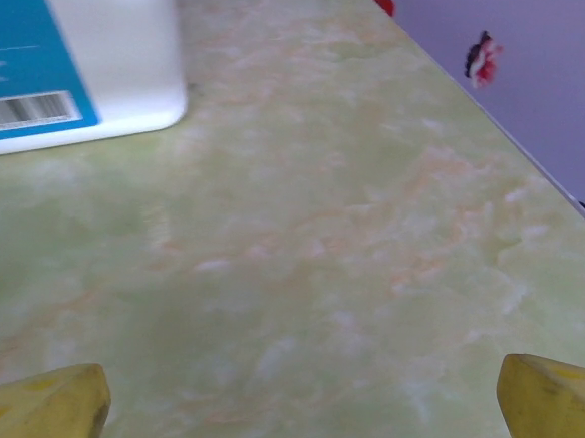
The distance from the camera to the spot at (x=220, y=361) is 165 millimetres.
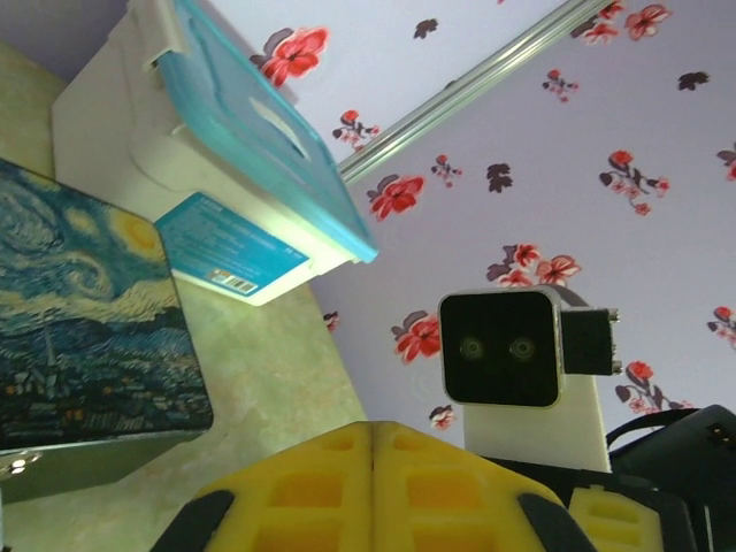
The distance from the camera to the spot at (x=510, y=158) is 810 millimetres.
